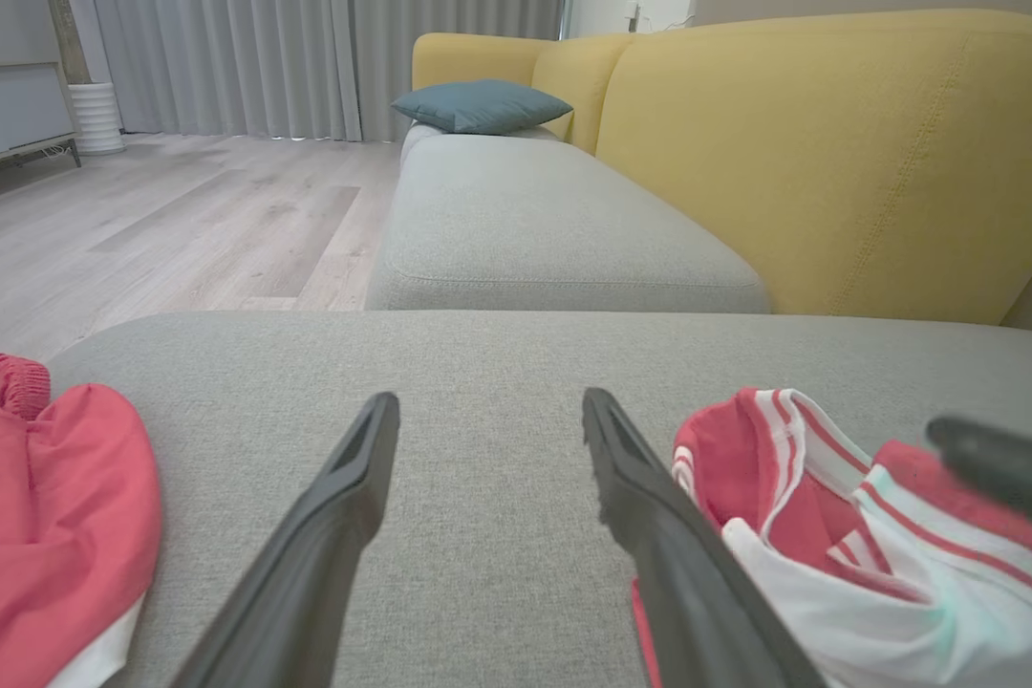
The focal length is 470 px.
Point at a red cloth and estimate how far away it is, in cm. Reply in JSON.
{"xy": [18, 500], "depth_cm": 19.9}
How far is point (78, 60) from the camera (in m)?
2.409
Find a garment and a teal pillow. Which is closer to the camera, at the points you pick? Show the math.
Garment: at (932, 593), depth ≈ 13.0 cm
Teal pillow: at (490, 106), depth ≈ 152.2 cm
Compare the depths: 13.0 < 152.2
Closer: garment
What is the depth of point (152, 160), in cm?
252.5
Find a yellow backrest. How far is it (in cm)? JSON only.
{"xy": [868, 141], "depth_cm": 54.2}
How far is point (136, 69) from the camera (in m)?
3.005
